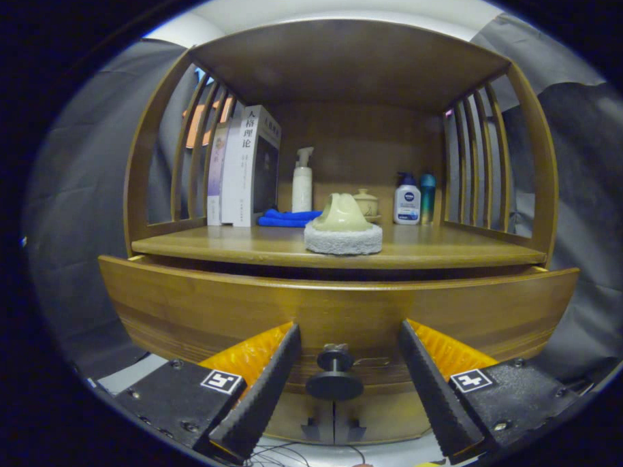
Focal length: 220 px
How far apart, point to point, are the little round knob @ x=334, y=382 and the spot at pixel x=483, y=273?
About 187 mm.
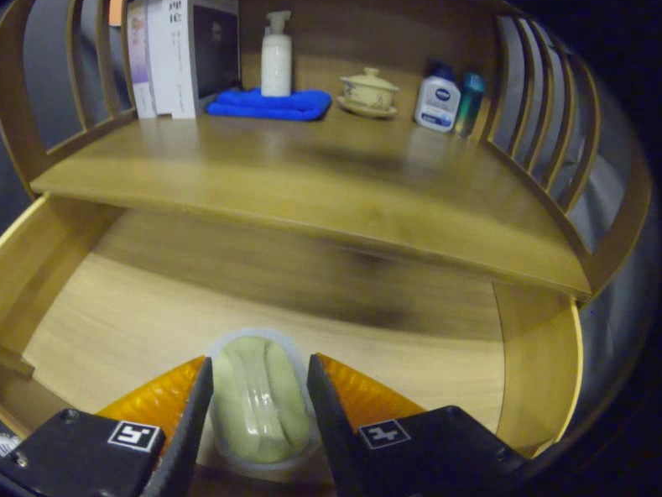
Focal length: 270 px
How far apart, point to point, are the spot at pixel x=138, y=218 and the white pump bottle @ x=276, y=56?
About 327 mm.
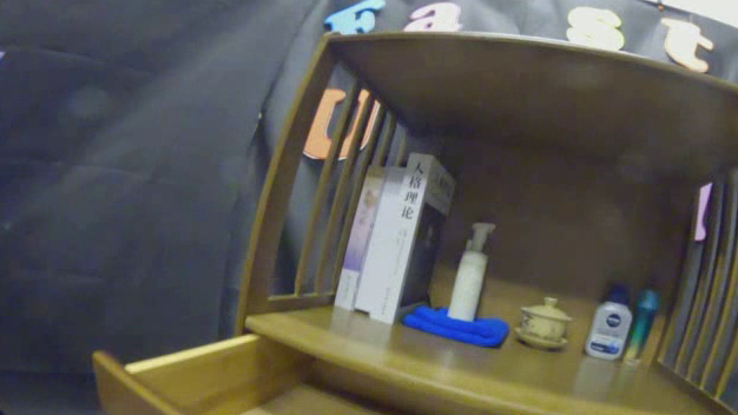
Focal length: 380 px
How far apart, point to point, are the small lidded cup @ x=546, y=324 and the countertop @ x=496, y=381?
About 218 mm.
